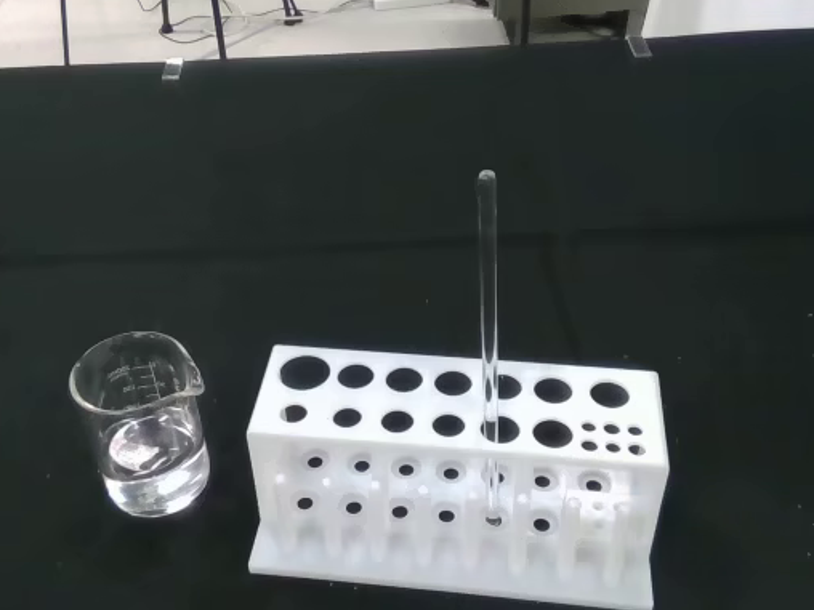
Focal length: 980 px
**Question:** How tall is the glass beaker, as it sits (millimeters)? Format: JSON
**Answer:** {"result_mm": 97}

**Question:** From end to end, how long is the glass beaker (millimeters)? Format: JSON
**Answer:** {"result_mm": 114}

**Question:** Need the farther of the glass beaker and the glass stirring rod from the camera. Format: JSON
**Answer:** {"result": "glass beaker"}

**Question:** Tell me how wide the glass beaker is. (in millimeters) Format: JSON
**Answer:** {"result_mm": 61}

